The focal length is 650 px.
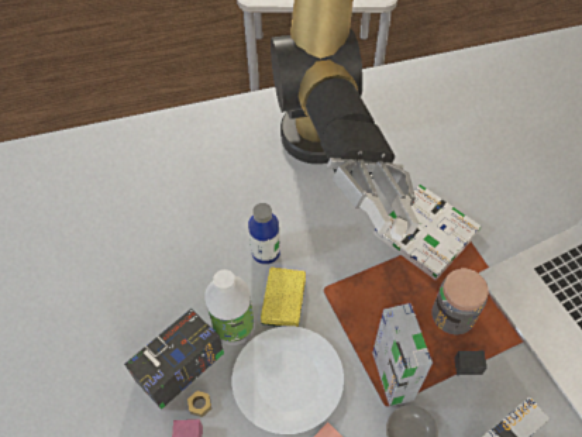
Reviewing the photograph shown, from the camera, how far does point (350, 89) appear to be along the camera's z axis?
2.839ft

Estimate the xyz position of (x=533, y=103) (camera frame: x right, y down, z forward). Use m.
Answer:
(0.500, -0.237, 1.321)

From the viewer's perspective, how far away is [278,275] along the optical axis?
1.08 meters

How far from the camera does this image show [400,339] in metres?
0.86

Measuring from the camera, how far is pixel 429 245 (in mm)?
1111

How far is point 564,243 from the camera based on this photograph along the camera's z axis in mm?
1120

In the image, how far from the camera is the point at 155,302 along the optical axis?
3.561 ft

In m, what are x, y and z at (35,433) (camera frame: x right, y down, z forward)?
(-0.375, 0.317, 0.971)

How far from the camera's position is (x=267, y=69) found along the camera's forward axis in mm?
2277

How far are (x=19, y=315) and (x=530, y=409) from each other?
31.44 inches

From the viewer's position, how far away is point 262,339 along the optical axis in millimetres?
1031

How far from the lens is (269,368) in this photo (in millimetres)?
1015

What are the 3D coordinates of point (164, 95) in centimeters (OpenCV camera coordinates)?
(-42.2, -41.2, 221.5)
